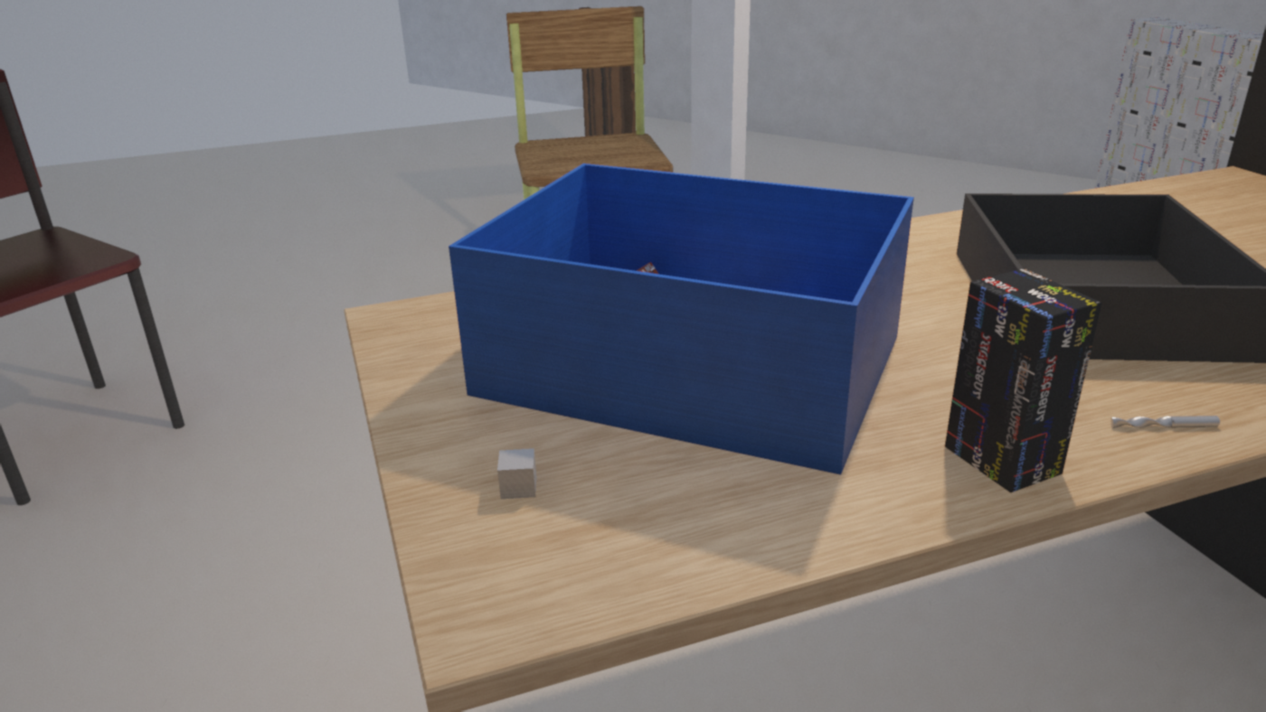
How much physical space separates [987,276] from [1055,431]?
0.389 meters

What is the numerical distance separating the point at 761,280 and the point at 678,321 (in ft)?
1.002

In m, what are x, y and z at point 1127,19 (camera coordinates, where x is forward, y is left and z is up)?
(3.677, -1.941, 1.323)

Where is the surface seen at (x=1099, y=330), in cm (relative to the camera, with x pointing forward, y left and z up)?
(101.7, -50.7, 2.8)

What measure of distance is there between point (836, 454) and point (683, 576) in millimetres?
199

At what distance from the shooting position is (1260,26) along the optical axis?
3446 millimetres

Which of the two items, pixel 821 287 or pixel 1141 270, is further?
pixel 1141 270

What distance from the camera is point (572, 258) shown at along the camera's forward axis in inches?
45.95

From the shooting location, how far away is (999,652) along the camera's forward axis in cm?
163.9

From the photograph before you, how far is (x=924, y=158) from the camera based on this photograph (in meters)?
4.315

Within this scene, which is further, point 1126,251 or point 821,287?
point 1126,251

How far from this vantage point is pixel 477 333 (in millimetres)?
955

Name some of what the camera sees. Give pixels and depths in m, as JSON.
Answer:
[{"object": "cube", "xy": [516, 473], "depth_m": 0.822}]

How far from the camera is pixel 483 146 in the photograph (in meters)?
4.688

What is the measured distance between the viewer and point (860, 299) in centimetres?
78.4

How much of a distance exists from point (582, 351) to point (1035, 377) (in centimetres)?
40.6

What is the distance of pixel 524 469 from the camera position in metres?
0.820

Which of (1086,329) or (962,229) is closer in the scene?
(1086,329)
